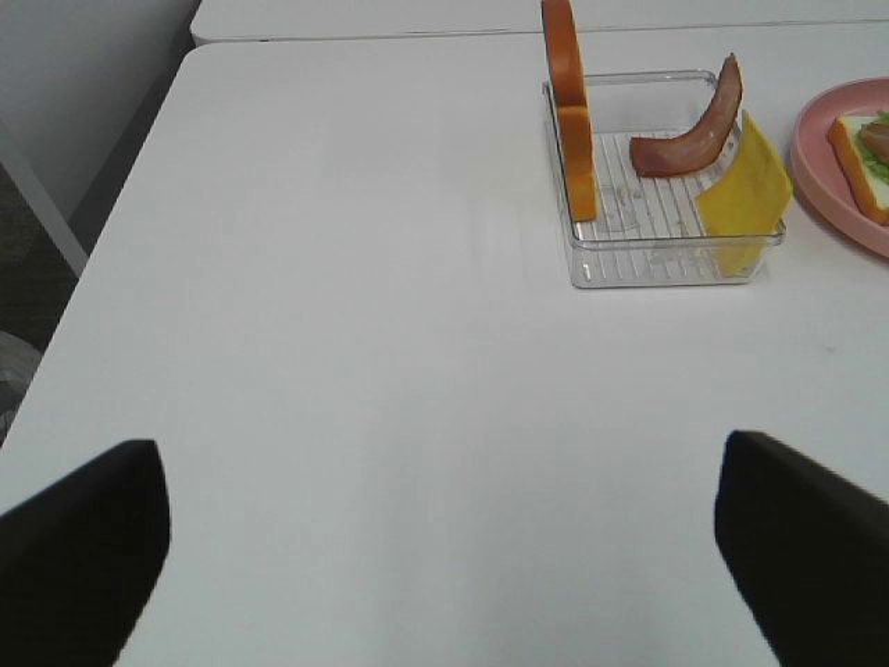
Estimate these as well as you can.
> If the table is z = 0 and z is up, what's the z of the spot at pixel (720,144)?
3.2 centimeters
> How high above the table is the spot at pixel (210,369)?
0.0 centimeters
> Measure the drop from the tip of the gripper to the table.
24.1 centimeters
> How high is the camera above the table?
35.3 centimeters
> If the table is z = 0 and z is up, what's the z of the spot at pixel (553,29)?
12.8 centimeters
